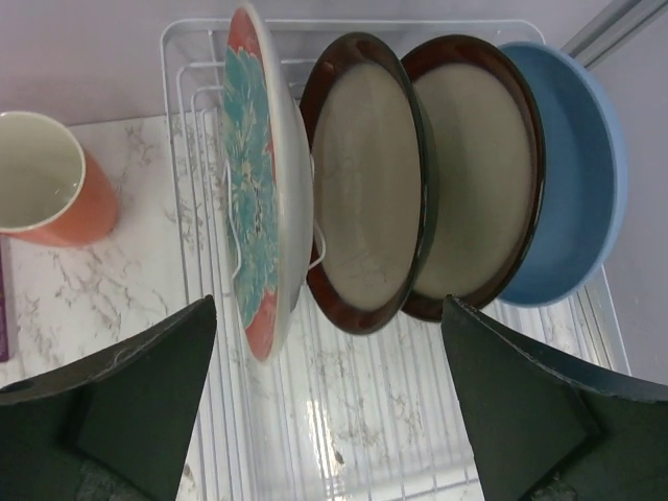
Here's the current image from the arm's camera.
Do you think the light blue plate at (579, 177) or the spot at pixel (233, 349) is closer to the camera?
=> The light blue plate at (579, 177) sits closer.
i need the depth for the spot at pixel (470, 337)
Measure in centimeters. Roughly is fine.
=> Estimated at 12 centimeters.
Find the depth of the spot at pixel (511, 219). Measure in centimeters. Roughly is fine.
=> It's roughly 24 centimeters from the lens.
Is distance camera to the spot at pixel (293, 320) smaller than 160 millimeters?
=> nope
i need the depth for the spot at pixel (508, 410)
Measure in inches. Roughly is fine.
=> Maybe 4 inches.
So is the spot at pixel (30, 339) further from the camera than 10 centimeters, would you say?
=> yep
